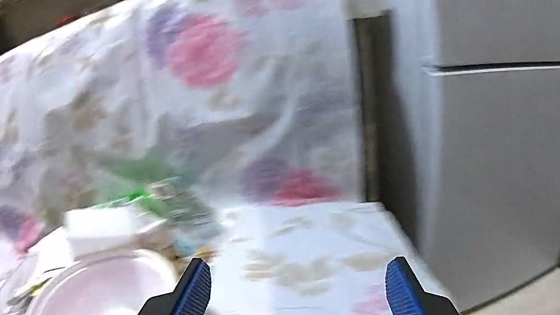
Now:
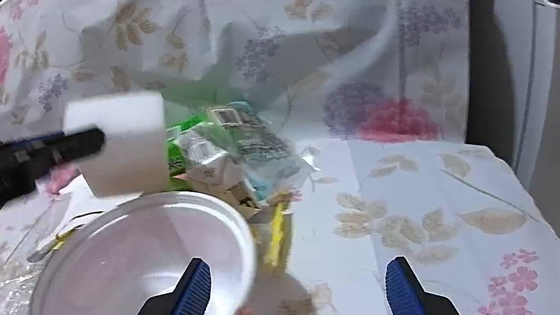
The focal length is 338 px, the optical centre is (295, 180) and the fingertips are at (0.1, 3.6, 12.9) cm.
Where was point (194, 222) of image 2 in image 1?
[137, 273]
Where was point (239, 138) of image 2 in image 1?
[173, 208]
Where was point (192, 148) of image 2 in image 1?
[136, 217]
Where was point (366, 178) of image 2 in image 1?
[271, 236]
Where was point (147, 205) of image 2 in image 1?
[102, 259]
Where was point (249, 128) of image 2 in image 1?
[181, 200]
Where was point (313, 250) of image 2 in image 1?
[228, 291]
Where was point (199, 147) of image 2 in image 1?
[142, 216]
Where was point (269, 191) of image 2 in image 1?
[195, 249]
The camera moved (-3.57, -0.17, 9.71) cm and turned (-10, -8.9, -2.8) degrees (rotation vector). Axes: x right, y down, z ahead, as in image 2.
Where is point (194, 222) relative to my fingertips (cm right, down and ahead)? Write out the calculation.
Match in image 1: (137, 273)
Lens distortion: too large to triangulate
Depth: about 22.3 cm
Right of the camera: about -7.0 cm
Down from the camera: about 2.9 cm
From the fingertips = (right, down, depth) - fingertips = (-7.0, 2.9, 22.3) - (0.1, 3.6, 12.9) = (-7.1, -0.7, 9.4) cm
Is that point where the fingertips would close? no
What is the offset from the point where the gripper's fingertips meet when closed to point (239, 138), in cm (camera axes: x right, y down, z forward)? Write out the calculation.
Match in image 1: (173, 208)
Lens distortion: small
Without the rotation = (173, 208) rotated by (10, 8.9, 2.8) degrees = (230, 144)
Parallax in x = 230 - 239 = -9 px, too small to triangulate
Depth: about 34.7 cm
Right of the camera: about -5.9 cm
Down from the camera: about -4.5 cm
From the fingertips = (right, down, depth) - fingertips = (-5.9, -4.5, 34.7) - (0.1, 3.6, 12.9) = (-6.0, -8.1, 21.8) cm
Is that point where the fingertips would close? no
